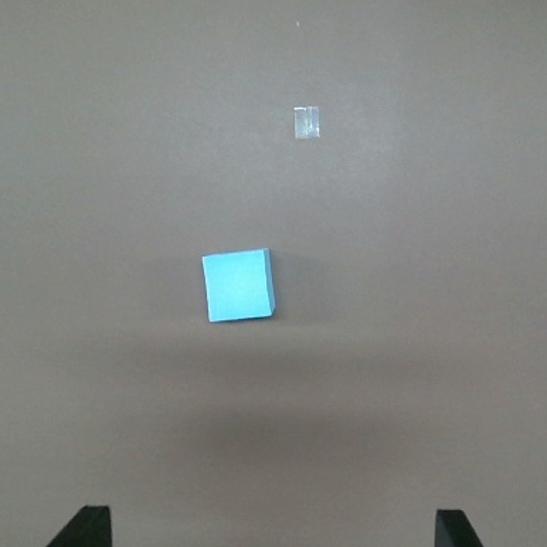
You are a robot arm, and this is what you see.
Robot, how far up or down in your own frame do you need to shift to line up with the sky-blue block located at (238,277)? A rough figure will do.
up 6 cm
Project the fingertip-to-sky-blue block located at (238,277) vector onto the approach axis: how long is it? A rough figure will do.
36 cm
what's the side-to-side gap from the fingers to the sky-blue block located at (238,277)
A rough figure will do.
left 6 cm
